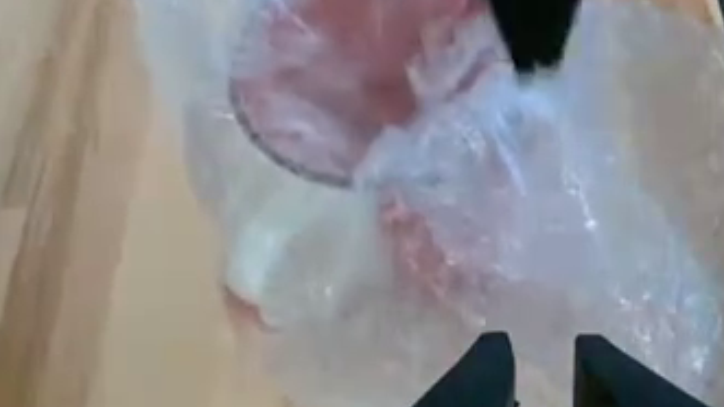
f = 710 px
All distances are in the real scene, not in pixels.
How far from the spot at pixel x=149, y=296 is the spot at pixel x=29, y=66? Tell me briefly.
roughly 150 mm
Which sits closer to the camera, the spot at pixel x=114, y=349 or the spot at pixel x=521, y=62, in this frame? Answer in a sentence.
The spot at pixel x=521, y=62 is closer to the camera.
Which one is more in the foreground, the spot at pixel x=149, y=296 or the spot at pixel x=464, y=399? Answer in a sentence.
The spot at pixel x=464, y=399 is in front.
How far off is the spot at pixel x=191, y=401 from whoever took this picture? Answer in a sentence.
It's about 276 mm away.
What is the distance between the camera and the spot at pixel x=92, y=381? Tell me briefly.
Close to 287 mm.
Say how far the spot at pixel x=464, y=399 is from the spot at pixel x=92, y=381. Tell me briefly.
approx 241 mm
Compute the depth of the spot at pixel x=29, y=66 in camera coordinates. Answer in a sentence.
It's 380 mm away.
